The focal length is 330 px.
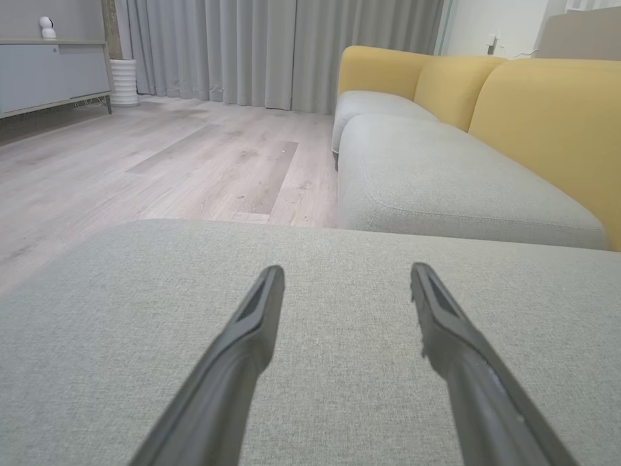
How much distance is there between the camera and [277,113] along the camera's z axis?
11.192 ft

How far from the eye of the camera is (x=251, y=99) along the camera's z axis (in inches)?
146.36

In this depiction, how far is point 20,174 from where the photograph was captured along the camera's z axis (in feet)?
4.985

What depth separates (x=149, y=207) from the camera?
4.308 ft

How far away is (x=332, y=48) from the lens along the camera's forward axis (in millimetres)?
3436

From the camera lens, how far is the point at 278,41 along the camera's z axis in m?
3.439

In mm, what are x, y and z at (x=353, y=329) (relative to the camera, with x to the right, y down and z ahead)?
(36, 82, 270)

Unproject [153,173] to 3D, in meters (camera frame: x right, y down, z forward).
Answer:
(-0.743, -0.284, 1.644)

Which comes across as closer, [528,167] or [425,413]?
[425,413]

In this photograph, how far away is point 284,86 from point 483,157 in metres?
3.118

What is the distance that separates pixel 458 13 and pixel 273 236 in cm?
325.3

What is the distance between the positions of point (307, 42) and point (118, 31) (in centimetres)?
169.2

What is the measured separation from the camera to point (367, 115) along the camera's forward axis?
1.518 meters

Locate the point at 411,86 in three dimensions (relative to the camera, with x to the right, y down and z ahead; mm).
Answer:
(830, -1199, 2638)

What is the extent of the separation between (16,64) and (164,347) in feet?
7.770

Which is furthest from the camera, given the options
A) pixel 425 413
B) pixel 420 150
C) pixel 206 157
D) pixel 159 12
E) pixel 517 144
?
pixel 159 12

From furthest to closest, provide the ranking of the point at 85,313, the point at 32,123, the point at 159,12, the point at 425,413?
the point at 159,12 → the point at 32,123 → the point at 85,313 → the point at 425,413

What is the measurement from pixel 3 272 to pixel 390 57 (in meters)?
2.698

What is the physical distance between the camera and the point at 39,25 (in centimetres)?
239.0

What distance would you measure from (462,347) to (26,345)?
1.048ft

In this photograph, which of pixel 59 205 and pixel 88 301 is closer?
pixel 88 301

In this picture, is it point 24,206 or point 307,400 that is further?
point 24,206

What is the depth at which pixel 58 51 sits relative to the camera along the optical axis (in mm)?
2112
